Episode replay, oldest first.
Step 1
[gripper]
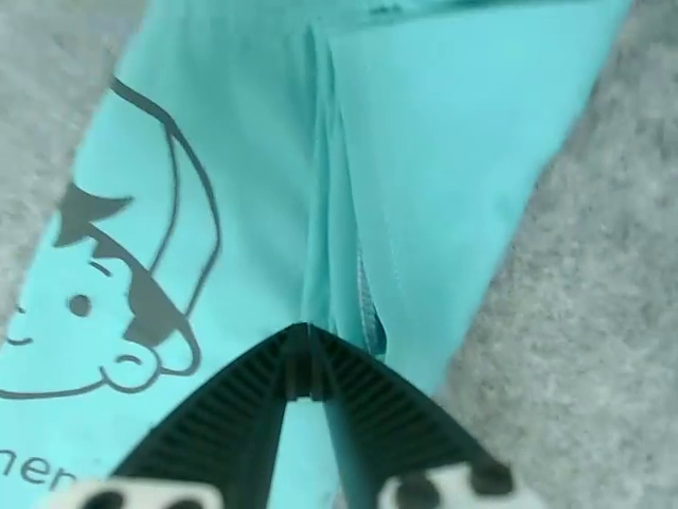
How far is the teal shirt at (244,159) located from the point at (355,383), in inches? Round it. About 4 in
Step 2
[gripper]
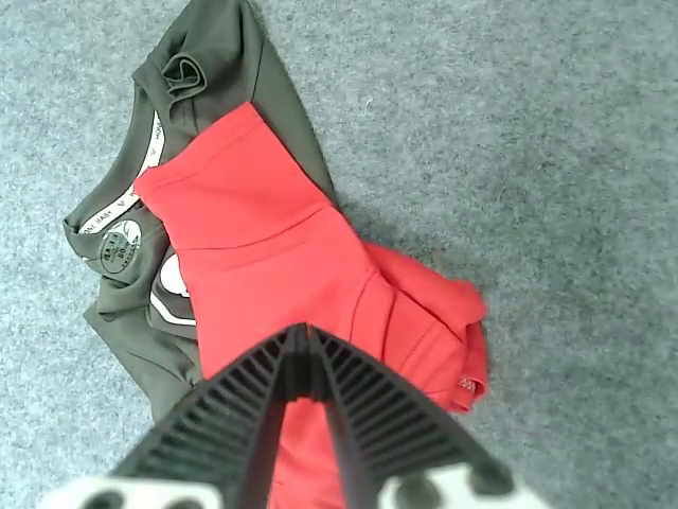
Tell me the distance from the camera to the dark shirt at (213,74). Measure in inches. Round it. About 12 in
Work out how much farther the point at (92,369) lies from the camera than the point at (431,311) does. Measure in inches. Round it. About 3 in
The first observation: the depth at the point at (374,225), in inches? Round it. About 6 in
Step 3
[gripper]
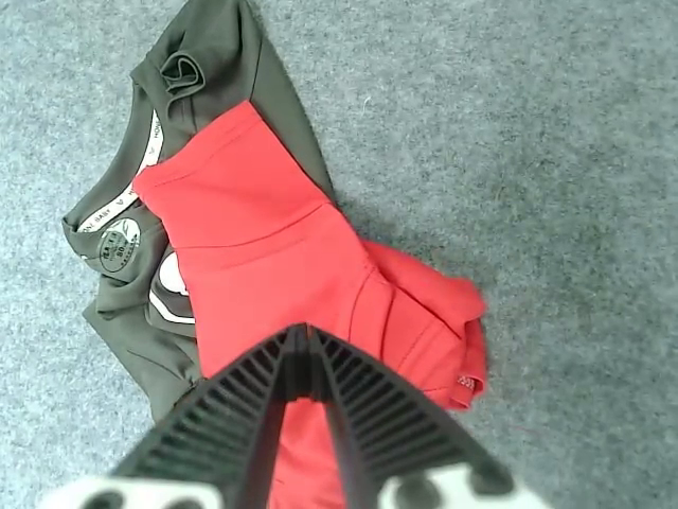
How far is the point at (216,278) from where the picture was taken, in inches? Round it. About 11 in
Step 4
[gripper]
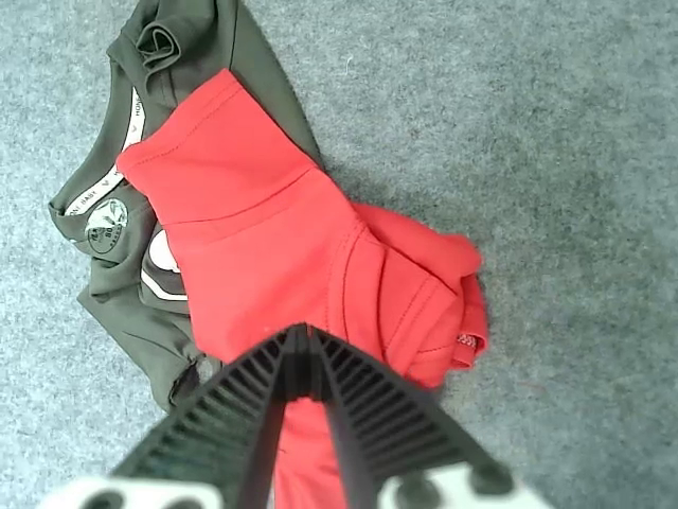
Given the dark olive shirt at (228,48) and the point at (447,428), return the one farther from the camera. The dark olive shirt at (228,48)
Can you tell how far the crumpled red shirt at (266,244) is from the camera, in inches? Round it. About 10 in
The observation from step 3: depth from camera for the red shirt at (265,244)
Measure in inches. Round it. About 11 in
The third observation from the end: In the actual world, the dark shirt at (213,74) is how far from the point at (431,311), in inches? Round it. About 8 in
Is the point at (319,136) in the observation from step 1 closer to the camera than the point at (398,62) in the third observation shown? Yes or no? Yes
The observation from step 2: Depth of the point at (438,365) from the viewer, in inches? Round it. About 10 in
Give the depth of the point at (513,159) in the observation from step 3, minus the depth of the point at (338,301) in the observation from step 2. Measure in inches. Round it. 2 in
